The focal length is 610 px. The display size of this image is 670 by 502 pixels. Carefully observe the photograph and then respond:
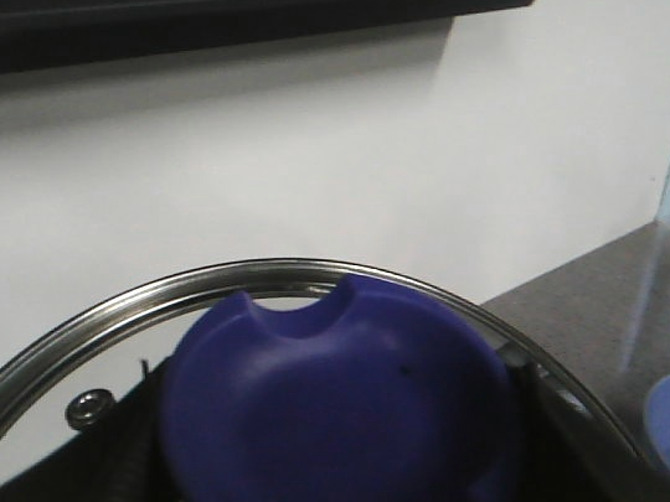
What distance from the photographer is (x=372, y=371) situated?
0.102m

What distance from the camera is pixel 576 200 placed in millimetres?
644

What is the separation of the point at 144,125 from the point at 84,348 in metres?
0.195

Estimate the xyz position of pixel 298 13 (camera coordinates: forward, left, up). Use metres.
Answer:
(0.294, 0.018, 0.115)

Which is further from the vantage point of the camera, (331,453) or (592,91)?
(592,91)

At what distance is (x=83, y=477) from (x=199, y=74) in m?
0.302

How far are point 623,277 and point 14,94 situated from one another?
0.596m

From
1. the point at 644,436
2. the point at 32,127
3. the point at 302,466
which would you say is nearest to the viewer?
the point at 302,466

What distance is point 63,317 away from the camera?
355mm

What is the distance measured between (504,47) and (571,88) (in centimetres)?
11.2

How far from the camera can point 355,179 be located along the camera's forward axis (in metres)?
0.445

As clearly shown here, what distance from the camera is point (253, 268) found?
0.639 ft

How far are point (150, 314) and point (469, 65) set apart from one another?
0.364 metres

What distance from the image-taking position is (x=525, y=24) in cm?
48.3

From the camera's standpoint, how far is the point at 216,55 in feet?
1.131

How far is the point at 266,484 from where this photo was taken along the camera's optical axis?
9.1 cm

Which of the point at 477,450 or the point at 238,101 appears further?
the point at 238,101

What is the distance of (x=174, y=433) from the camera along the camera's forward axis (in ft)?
0.293

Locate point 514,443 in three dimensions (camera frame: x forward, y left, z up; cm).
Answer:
(9.5, -2.8, -3.0)

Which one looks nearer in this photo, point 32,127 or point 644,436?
point 32,127

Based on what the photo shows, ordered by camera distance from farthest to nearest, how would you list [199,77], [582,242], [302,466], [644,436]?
[582,242] → [644,436] → [199,77] → [302,466]

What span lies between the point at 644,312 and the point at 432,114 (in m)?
0.319

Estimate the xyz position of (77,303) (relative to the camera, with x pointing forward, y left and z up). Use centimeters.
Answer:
(35.6, 14.7, -2.9)
